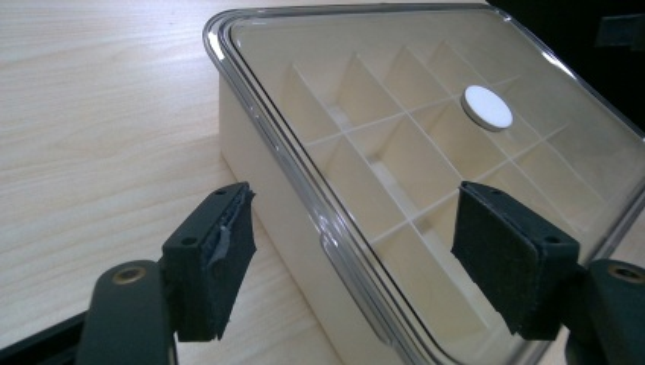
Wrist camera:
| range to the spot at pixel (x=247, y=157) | 18.2 cm |
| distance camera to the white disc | 20.7 cm |
